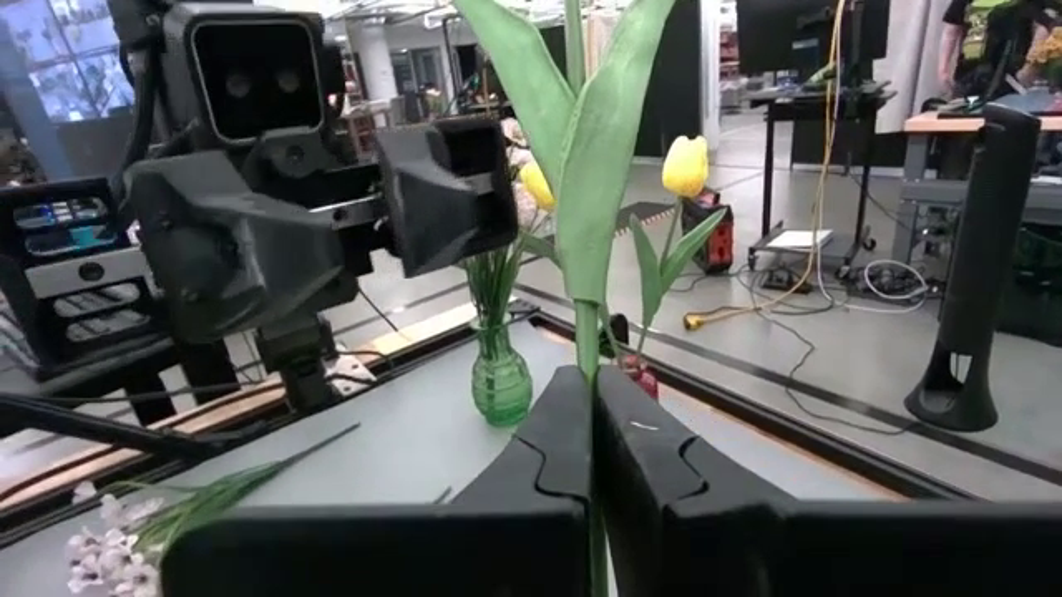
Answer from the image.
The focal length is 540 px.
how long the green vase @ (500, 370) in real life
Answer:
close to 12.4 cm
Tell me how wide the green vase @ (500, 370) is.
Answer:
Just about 6.8 cm.
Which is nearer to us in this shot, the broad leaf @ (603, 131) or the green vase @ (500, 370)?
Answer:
The broad leaf is nearer.
